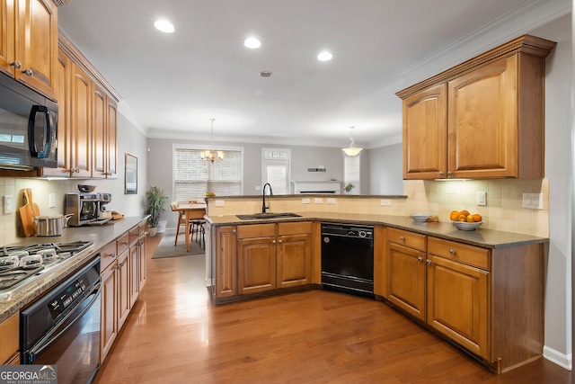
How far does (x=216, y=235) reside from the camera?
2896 millimetres

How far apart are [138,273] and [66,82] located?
74.7 inches

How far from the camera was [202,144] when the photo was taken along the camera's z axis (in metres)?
7.50

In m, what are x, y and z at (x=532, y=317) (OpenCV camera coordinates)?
(1.79, 0.92, 2.00)

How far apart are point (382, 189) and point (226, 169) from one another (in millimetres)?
4820

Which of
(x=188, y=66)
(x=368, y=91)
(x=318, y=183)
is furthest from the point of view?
(x=318, y=183)

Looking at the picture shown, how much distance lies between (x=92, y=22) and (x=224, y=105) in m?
2.53

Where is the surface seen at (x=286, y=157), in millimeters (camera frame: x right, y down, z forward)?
(-41, -1049, 8367)

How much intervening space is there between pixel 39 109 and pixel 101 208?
1719 mm

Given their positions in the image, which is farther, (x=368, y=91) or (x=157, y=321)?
(x=368, y=91)

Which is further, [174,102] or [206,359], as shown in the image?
[174,102]

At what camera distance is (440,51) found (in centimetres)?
278

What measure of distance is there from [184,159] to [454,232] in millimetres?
6680

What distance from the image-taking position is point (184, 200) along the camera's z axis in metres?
7.36

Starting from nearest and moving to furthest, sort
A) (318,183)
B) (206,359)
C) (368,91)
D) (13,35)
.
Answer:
(13,35)
(206,359)
(368,91)
(318,183)

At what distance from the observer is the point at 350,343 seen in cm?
219

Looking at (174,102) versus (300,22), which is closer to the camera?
(300,22)

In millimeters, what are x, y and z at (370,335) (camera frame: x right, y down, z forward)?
(705, 1220, 2312)

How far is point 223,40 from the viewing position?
8.55 feet

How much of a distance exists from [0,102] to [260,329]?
7.44 feet

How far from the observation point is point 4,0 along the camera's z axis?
1260 millimetres

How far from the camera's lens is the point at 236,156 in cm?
781

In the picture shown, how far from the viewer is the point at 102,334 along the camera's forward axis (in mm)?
1821
